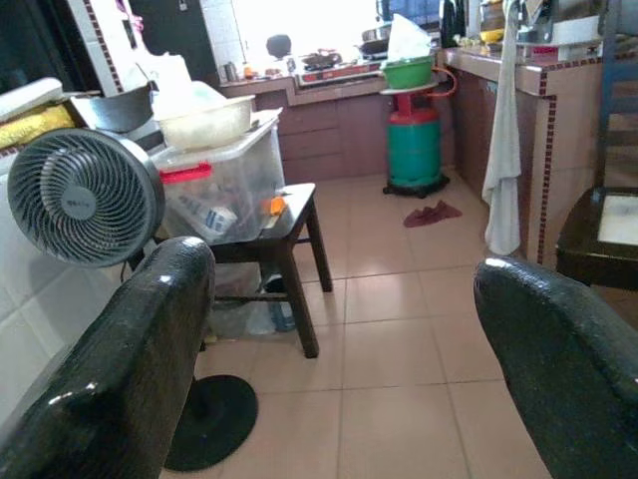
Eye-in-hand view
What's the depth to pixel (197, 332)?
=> Relative to the camera, pixel (197, 332) sits at a depth of 8.7 cm.
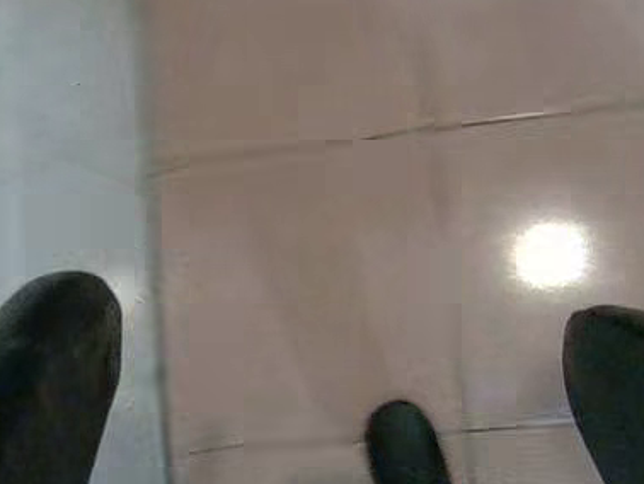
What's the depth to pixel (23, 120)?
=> Relative to the camera, pixel (23, 120) sits at a depth of 45.3 cm.
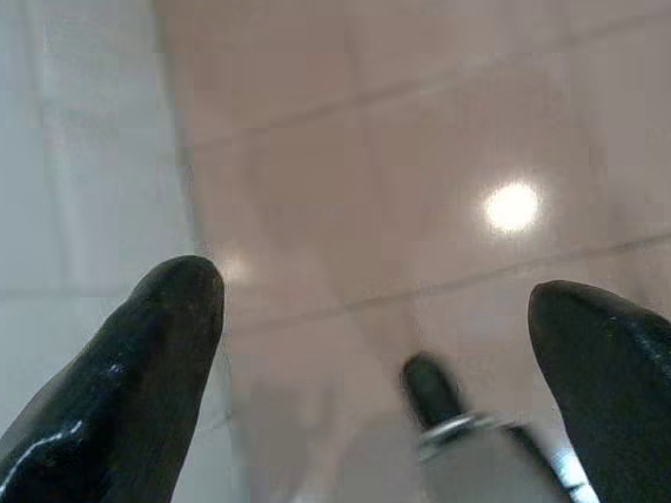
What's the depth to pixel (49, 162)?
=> Relative to the camera, pixel (49, 162) sits at a depth of 43.7 cm.
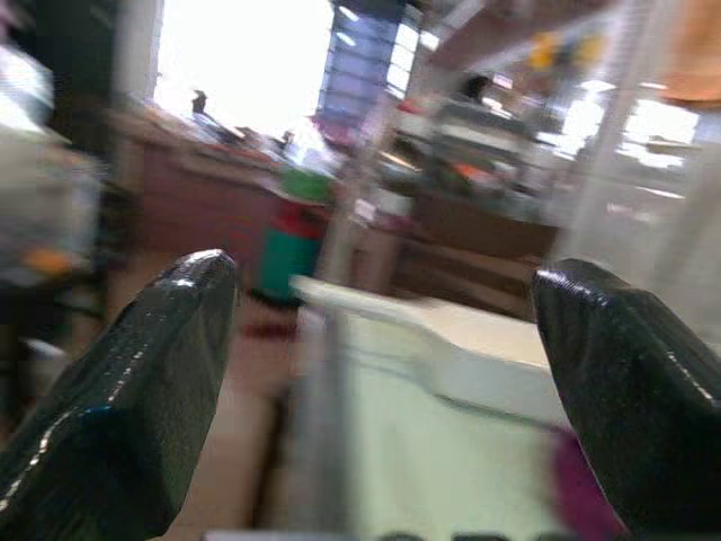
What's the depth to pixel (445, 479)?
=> Relative to the camera, pixel (445, 479) sits at a depth of 28.3 cm.
